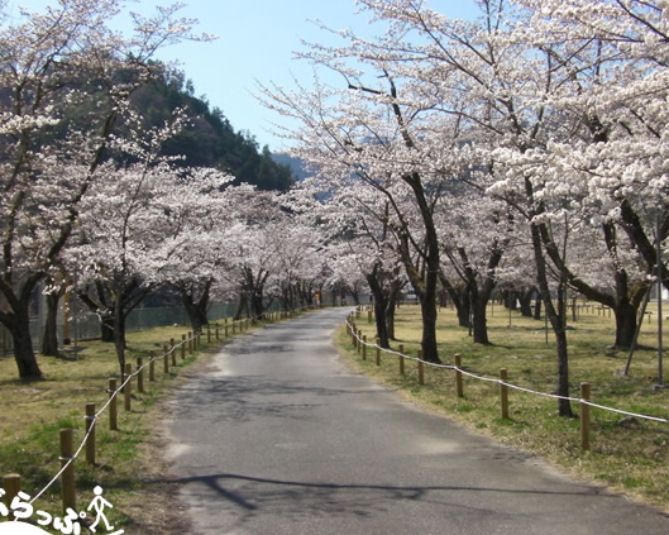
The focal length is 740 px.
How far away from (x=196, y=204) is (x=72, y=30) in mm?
11654

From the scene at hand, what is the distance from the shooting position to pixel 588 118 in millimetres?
12071

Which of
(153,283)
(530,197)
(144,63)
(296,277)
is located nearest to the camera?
(530,197)

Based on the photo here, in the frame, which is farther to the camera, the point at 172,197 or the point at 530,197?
the point at 172,197

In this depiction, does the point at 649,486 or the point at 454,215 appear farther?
the point at 454,215

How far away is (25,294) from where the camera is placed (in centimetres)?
2061

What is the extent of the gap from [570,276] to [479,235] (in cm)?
922

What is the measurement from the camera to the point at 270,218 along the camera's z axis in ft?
196

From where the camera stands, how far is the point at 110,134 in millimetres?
20116

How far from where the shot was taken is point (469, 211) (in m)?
27.1

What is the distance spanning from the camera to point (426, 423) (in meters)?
12.3

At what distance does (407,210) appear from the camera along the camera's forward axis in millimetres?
28108

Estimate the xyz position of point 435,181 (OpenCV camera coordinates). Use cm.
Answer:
(293, -249, 2129)

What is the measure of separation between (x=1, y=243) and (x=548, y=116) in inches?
549

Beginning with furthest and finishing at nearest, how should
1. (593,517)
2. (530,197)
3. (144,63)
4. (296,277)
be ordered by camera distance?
(296,277) > (144,63) > (530,197) > (593,517)

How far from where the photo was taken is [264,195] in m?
57.6

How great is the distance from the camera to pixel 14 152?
53.3 ft

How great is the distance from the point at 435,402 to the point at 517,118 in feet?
18.6

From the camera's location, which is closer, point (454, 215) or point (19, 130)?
point (19, 130)

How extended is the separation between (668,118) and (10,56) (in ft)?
43.7

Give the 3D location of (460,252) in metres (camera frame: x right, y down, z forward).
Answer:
(5.20, -0.62, 30.18)

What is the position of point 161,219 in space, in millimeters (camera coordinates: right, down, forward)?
(-6043, -1677, 25783)

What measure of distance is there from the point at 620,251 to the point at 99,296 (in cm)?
2065
